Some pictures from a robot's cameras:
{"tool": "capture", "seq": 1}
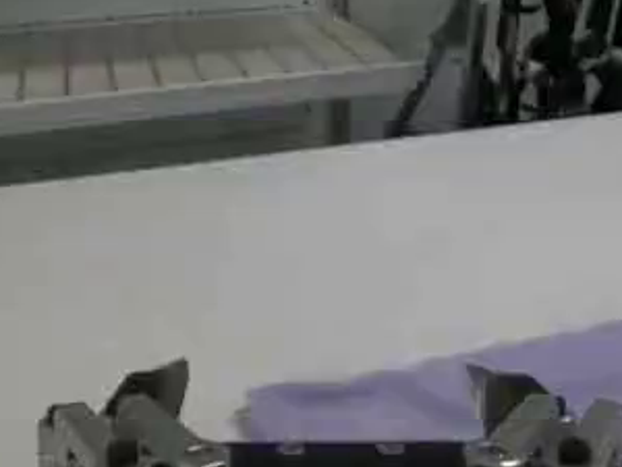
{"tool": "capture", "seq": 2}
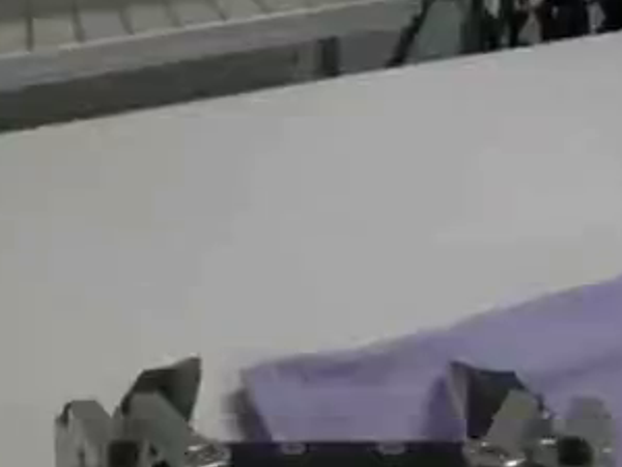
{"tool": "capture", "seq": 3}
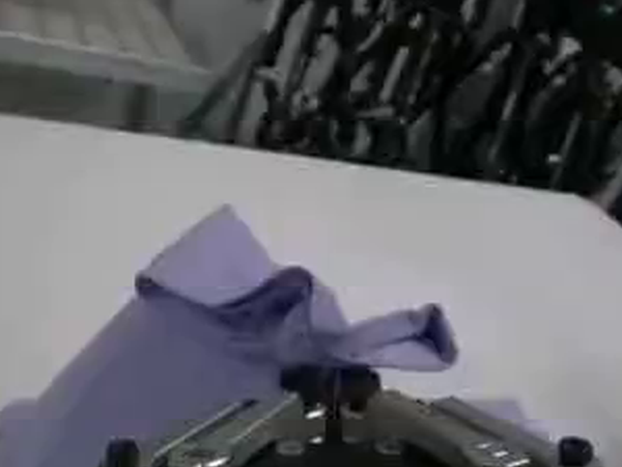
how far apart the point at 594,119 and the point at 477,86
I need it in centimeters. 27.7 centimetres
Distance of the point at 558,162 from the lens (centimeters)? 157.4 centimetres
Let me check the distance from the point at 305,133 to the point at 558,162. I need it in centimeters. 63.7 centimetres
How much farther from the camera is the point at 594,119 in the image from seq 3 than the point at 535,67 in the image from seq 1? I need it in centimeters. 46.5 centimetres
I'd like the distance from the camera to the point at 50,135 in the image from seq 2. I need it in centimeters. 41.6 centimetres
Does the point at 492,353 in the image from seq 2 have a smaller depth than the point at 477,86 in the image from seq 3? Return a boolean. True
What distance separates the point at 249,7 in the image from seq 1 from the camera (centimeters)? 121.3 centimetres
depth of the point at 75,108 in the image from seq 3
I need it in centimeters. 133.4 centimetres
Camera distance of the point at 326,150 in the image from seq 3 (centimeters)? 144.4 centimetres
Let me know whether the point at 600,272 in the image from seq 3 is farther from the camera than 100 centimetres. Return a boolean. False
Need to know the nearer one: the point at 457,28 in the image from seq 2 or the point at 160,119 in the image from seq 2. The point at 160,119 in the image from seq 2
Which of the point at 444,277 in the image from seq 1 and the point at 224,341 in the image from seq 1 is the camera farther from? The point at 444,277 in the image from seq 1
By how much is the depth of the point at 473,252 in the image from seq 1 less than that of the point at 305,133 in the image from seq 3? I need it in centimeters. 87.4 centimetres
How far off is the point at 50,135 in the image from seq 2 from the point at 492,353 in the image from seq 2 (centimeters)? 30.0 centimetres
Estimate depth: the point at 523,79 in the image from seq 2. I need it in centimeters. 47.2 centimetres
